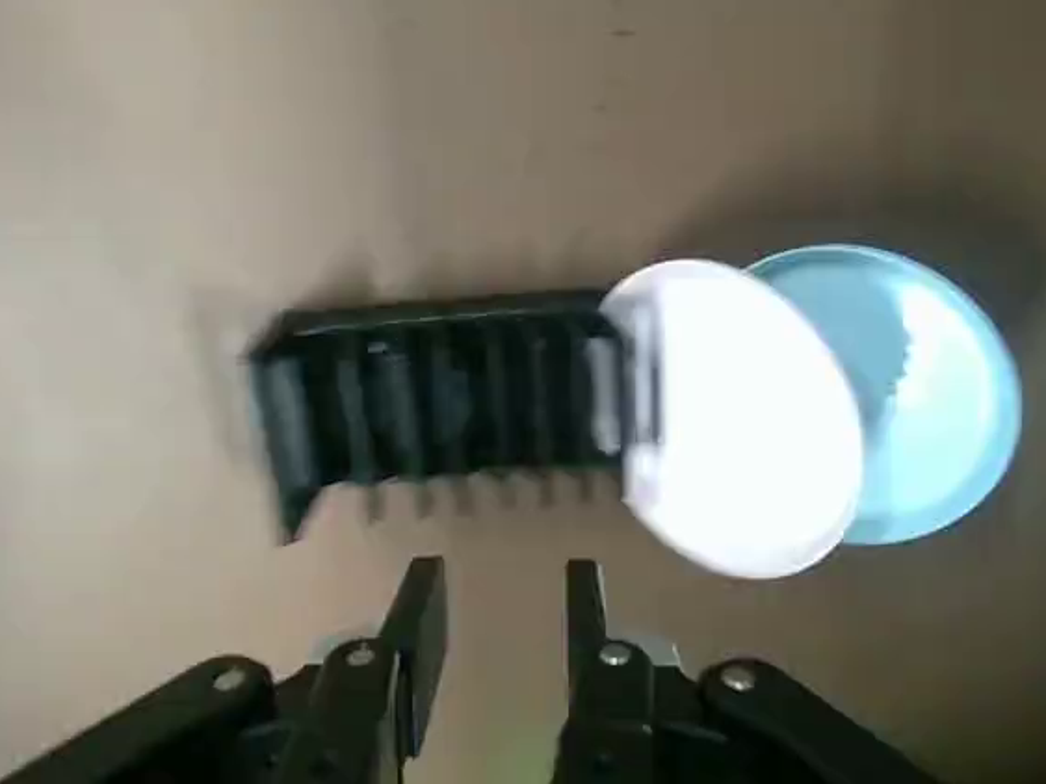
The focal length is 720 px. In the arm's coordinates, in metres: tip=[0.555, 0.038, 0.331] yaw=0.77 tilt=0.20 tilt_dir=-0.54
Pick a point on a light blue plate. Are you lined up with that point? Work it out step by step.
Light blue plate: pixel (928, 365)
Where the gripper would land: (510, 271)
Error right in the picture ≈ 0.259 m
Error up in the picture ≈ -0.053 m
Picture right, in the arm's axes = (cos(yaw), sin(yaw)) = (cos(0.77), sin(0.77)) = (0.718, 0.696)
Picture up, in the arm's axes = (-sin(yaw), cos(yaw)) = (-0.696, 0.718)
Move = error right · picture right + error up · picture up = 0.259 · (0.718, 0.696) + (-0.053) · (-0.696, 0.718) = (0.223, 0.142) m
Target = tip + move = (0.555, 0.038) + (0.223, 0.142) = (0.778, 0.180) m
Distance to move = √(0.223² + 0.142²) = 0.264 m
Lined up (within 0.02 m)? 0.264 ≥ 0.02, so no
